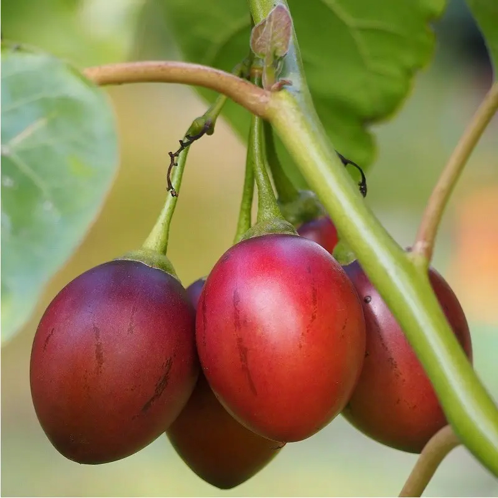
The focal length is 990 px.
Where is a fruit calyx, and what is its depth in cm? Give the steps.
Position in the image: (150, 260)
Edges: (116, 258), (174, 269)
Size in pixels = √((174 - 116)² + (269 - 258)²) = 59 px
True size ≈ 1.7 cm
Depth = focal length · true size / size in pixels = 990 · 1.7 / 59 = 28.5 cm
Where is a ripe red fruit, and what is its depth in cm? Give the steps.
Position in the image: (216, 435)
Edges: (187, 287), (233, 485)
Size in pixels = √((233 - 187)² + (485 - 287)²) = 203 px
True size ≈ 6.0 cm
Depth = focal length · true size / size in pixels = 990 · 6.0 / 203 = 29.3 cm
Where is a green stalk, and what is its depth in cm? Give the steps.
Position in the image: (177, 175)
Edges: (150, 249), (221, 94)
Size in pixels = √((221 - 150)² + (249 - 94)²) = 170 px
True size ≈ 5.0 cm
Depth = focal length · true size / size in pixels = 990 · 5.0 / 170 = 29.1 cm
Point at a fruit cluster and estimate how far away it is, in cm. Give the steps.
Position in the image: (230, 357)
Edges: (30, 369), (469, 344)
Size in pixels = √((469 - 30)² + (369 - 344)²) = 440 px
True size ≈ 11.5 cm
Depth = focal length · true size / size in pixels = 990 · 11.5 / 440 = 25.9 cm
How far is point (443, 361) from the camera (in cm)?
22.7
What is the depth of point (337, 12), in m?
0.37
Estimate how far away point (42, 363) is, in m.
0.26
